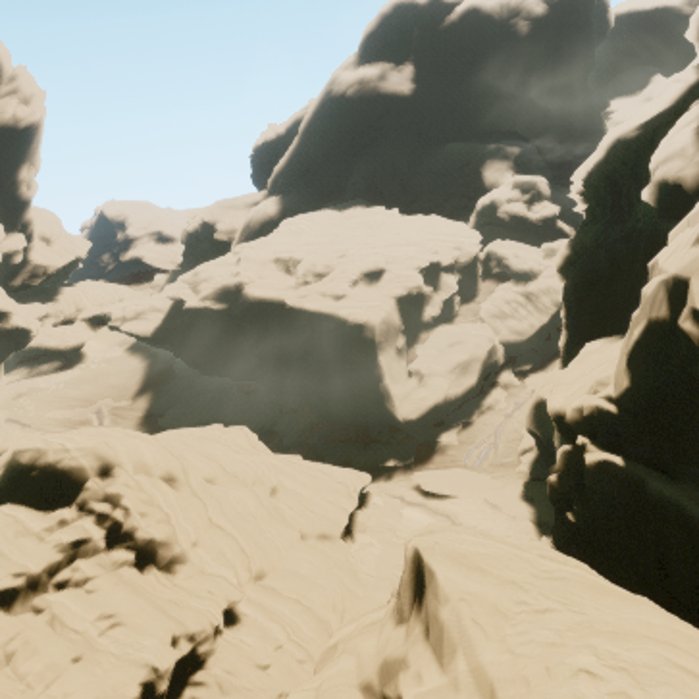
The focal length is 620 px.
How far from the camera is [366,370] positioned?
47.5 metres

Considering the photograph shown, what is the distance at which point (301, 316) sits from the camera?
51538 mm

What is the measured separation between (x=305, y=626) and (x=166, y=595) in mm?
5651

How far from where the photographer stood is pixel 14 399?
79.7 m

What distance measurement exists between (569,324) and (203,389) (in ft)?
170

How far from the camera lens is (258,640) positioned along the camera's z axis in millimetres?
21892

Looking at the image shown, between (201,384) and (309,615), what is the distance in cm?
5492

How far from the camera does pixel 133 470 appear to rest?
22.4 m

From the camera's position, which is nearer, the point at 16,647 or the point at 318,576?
the point at 16,647

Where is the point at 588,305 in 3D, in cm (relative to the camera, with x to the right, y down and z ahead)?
(1170, -236, 3050)

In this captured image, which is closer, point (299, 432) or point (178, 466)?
point (178, 466)

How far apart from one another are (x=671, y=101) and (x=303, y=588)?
86.0ft

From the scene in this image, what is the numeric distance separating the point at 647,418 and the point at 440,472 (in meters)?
24.1

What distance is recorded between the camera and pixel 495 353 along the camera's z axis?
50.1 meters

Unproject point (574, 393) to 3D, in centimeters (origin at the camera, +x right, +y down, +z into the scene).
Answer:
(795, 141, 2236)

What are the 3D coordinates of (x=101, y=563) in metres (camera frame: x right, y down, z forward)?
(-7.91, 6.62, 20.35)

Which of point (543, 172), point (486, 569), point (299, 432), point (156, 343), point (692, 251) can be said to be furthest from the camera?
point (543, 172)

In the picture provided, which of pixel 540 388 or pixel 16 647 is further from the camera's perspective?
pixel 540 388

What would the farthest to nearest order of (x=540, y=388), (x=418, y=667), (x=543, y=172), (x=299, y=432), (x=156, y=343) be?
1. (x=543, y=172)
2. (x=156, y=343)
3. (x=299, y=432)
4. (x=540, y=388)
5. (x=418, y=667)

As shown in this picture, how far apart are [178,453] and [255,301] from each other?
94.0ft

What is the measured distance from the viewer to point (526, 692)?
399 inches

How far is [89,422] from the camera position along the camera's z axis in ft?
247

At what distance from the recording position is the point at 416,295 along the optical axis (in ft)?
171
